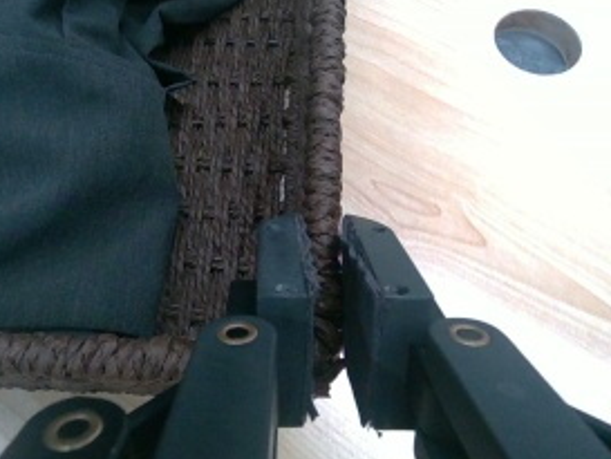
> Which sits closer to the camera, the spot at pixel [115, 122] or the spot at pixel [242, 182], in this frame?
[A] the spot at pixel [115, 122] [B] the spot at pixel [242, 182]
A
> Which sits closer to the camera, the spot at pixel [419, 81] or the spot at pixel [177, 101], in this frame?
[A] the spot at pixel [419, 81] [B] the spot at pixel [177, 101]
B
> Which sits closer to the camera, the spot at pixel [72, 314] or the spot at pixel [148, 157], in this frame?
[A] the spot at pixel [72, 314] [B] the spot at pixel [148, 157]
A
> How far off is the spot at pixel [464, 332] from whoever took this picture?
[A] 3.6 centimeters [B] 1.8 centimeters [C] 7.3 centimeters
C
> Judging from the image, how far is the spot at pixel [72, 314] from the spot at pixel [148, 157]?
[A] 6.8 centimeters [B] 4.4 centimeters [C] 16.0 centimeters [D] 10.4 centimeters
A
> Estimate, in the real 3D scene, the distance from the spot at pixel [115, 122] to the spot at pixel [419, 81].
[A] 29.1 centimeters [B] 16.9 centimeters [C] 5.7 centimeters [D] 9.8 centimeters
B
